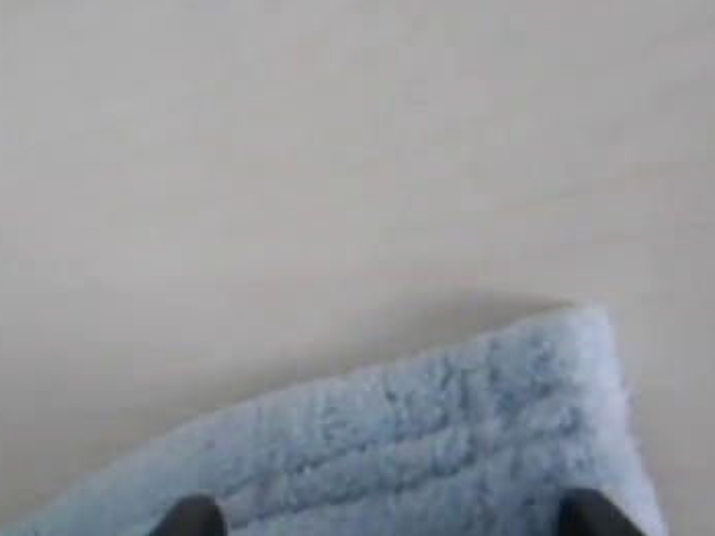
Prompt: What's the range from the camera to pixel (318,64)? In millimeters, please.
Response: 149 mm

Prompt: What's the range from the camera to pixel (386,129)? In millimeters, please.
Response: 146 mm

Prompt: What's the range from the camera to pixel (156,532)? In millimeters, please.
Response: 104 mm

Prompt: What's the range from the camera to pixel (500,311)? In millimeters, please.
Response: 144 mm

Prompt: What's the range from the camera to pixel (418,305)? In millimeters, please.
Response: 149 mm

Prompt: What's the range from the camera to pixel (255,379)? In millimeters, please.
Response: 165 mm

